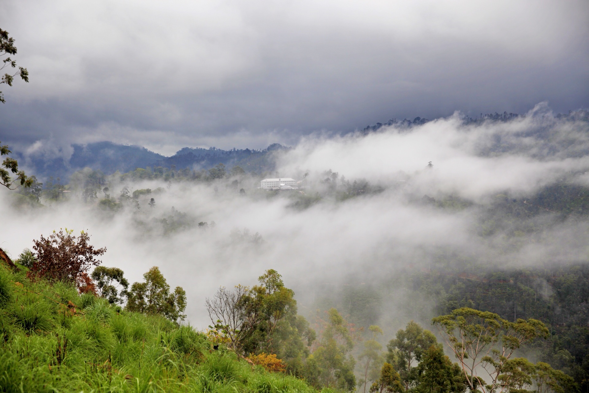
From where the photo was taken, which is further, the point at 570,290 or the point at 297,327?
the point at 570,290

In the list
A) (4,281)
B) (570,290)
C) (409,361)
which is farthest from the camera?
(570,290)

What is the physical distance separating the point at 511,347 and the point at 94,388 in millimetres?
33498

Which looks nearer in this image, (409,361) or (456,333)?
(409,361)

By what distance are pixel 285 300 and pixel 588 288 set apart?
281 feet

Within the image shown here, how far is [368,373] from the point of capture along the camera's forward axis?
4138cm

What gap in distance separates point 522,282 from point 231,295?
92.1 m

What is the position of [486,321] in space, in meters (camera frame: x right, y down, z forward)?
(18.21, 11.79, 25.86)

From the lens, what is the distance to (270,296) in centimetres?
2459

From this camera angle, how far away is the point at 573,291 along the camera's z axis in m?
67.2

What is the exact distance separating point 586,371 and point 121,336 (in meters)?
65.4

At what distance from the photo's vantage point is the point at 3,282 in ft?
16.8

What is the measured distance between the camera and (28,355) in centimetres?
349

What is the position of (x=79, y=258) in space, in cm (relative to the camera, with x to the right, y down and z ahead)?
(-1078, 313, 1367)

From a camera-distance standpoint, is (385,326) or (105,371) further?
(385,326)

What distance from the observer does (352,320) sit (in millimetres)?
72562

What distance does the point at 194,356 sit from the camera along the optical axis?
213 inches

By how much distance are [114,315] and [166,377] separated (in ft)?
10.9

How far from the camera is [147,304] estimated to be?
24.0 m

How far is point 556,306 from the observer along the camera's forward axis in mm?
65750

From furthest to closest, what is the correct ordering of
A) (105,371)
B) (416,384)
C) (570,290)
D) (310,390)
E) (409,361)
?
(570,290) > (409,361) > (416,384) > (310,390) > (105,371)

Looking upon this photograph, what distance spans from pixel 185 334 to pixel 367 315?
77664 millimetres

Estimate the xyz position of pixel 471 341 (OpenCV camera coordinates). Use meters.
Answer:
(18.97, 15.46, 29.17)
